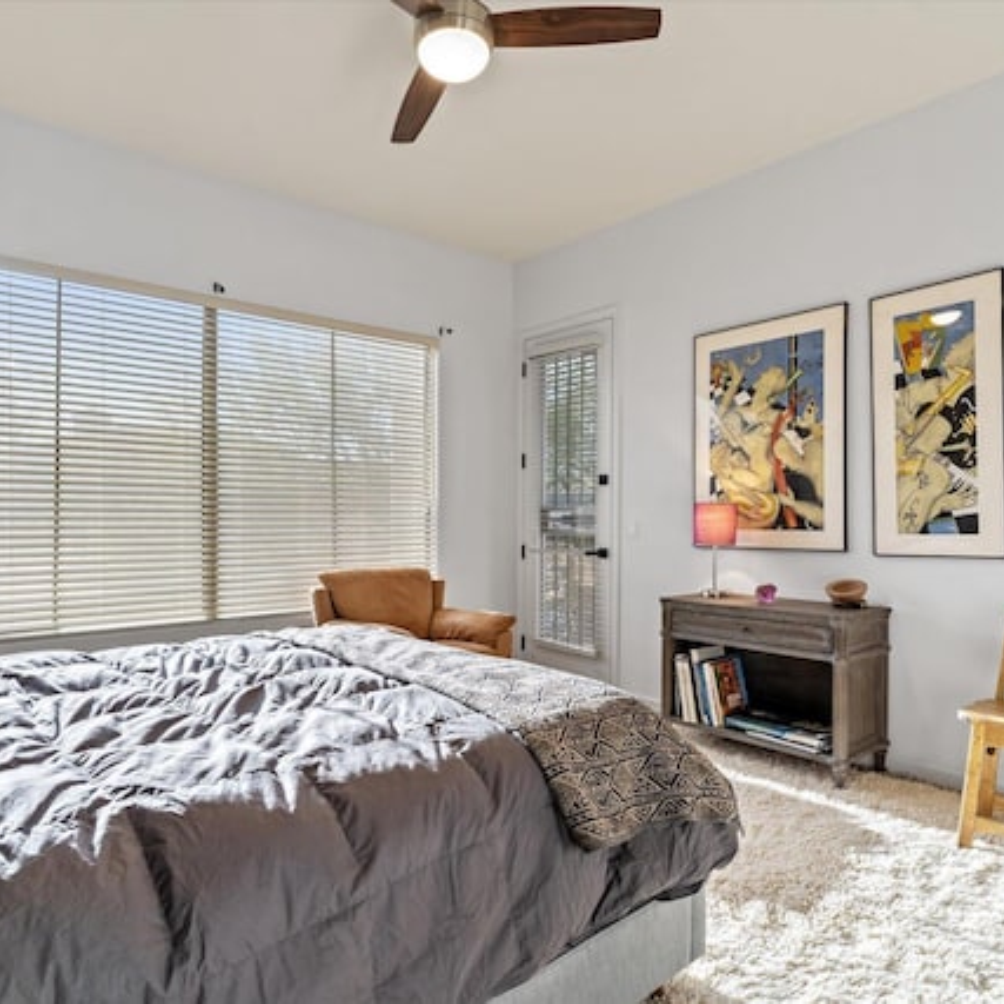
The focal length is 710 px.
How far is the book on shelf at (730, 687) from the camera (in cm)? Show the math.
Opposite edges: (722, 657), (733, 714)
Actual size ~ 28.9 cm
Size in pixels = sqrt((733 - 722)**2 + (714 - 657)**2) = 58 px
Distance = focal length * actual size / size in pixels = 710 * 28.9 / 58 = 353.8 cm
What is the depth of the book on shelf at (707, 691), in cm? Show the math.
Opposite edges: (711, 646), (711, 726)
Actual size ~ 38.7 cm
Size in pixels = 726 - 646 = 80 px
Distance = focal length * actual size / size in pixels = 710 * 38.7 / 80 = 343.5 cm
